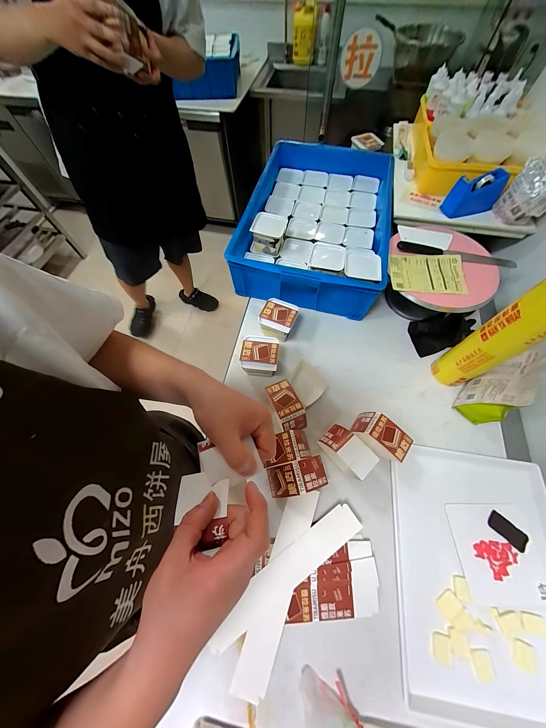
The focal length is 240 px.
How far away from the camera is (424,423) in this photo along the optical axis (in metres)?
0.604

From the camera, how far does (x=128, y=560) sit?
0.262 metres

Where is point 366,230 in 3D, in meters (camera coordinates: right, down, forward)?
(0.316, -0.447, 0.794)

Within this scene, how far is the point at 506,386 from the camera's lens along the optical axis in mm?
529

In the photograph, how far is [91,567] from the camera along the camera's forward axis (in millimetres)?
216

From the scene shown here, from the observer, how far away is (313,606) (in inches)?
17.74

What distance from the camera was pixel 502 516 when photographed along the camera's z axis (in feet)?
1.673

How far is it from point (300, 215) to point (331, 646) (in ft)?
3.696

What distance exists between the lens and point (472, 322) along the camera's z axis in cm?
73.0

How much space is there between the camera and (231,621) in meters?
0.441

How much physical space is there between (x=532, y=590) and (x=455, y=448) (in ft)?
0.868

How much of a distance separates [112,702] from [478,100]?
4.773 ft

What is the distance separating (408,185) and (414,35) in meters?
1.571

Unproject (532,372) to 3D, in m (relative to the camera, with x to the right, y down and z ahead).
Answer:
(0.564, 0.018, 0.513)

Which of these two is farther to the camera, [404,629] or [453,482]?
[453,482]

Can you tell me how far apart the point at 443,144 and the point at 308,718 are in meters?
1.339

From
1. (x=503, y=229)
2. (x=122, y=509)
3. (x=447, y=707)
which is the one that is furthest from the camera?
(x=503, y=229)

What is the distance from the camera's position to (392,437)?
20.29 inches

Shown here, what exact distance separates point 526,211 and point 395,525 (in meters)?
0.879

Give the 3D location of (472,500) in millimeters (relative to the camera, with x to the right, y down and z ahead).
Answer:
(442, 303, 525)

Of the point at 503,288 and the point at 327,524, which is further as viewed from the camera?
the point at 503,288

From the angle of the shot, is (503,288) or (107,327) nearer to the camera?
(107,327)

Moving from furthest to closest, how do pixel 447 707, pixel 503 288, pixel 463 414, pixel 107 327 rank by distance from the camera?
pixel 503 288, pixel 463 414, pixel 447 707, pixel 107 327
